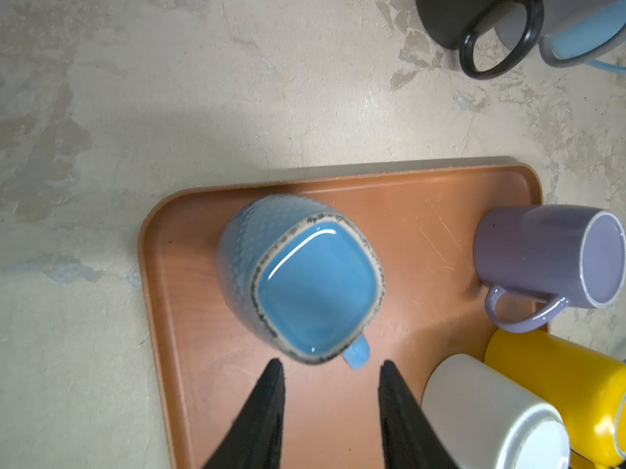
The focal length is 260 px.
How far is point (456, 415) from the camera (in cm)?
21.8
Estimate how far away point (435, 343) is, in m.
0.256
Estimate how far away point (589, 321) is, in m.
0.368
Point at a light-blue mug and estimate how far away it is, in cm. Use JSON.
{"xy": [599, 26], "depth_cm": 28.0}
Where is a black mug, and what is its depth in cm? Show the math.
Position in the image: (455, 22)
Opposite edges: (433, 39), (537, 39)
Size in the image = 537 − 433 = 104 px
Physical size ≈ 8.7 cm
Distance = focal length × physical size ÷ size in the image = 260 × 8.7 ÷ 104 = 21.8 cm
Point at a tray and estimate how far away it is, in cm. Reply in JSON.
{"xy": [416, 212], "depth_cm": 24.4}
